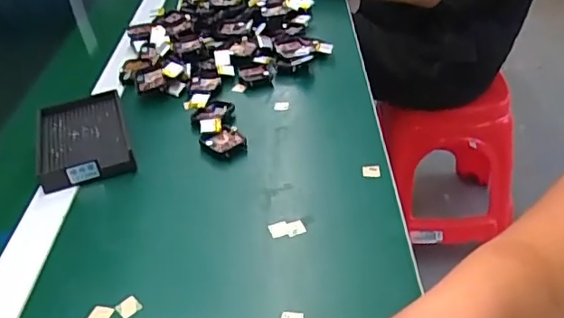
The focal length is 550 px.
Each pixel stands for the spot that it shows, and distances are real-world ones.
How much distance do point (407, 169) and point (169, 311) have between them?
88.7 cm

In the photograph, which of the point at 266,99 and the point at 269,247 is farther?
the point at 266,99

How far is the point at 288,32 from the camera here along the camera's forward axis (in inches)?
29.44

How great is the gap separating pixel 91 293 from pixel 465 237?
1.021 meters

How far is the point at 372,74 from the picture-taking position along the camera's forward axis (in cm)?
100.6

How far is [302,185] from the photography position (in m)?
0.502

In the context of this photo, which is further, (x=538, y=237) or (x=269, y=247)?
(x=269, y=247)

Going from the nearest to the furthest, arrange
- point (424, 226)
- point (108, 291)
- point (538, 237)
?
point (538, 237), point (108, 291), point (424, 226)

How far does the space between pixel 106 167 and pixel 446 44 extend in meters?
0.701

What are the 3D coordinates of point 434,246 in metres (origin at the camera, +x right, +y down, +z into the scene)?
(0.351, 0.201, 1.262)

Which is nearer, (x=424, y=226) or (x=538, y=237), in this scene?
(x=538, y=237)

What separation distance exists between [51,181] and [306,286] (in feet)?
0.884

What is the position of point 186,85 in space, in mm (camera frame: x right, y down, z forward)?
(-114, -88, 655)

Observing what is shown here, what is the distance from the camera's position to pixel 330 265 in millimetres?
424

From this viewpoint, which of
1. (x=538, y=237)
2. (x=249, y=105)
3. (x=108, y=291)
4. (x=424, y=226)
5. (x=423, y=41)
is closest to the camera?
(x=538, y=237)

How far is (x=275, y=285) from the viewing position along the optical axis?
1.342ft

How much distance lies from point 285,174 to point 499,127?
81.7 centimetres

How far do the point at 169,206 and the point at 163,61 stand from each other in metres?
0.226

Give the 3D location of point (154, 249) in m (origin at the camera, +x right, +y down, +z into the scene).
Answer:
(-0.105, 0.075, 0.451)

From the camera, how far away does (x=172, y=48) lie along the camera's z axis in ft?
2.273

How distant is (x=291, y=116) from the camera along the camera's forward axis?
60.1 centimetres

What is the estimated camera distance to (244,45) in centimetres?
69.9

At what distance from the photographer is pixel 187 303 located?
16.01 inches
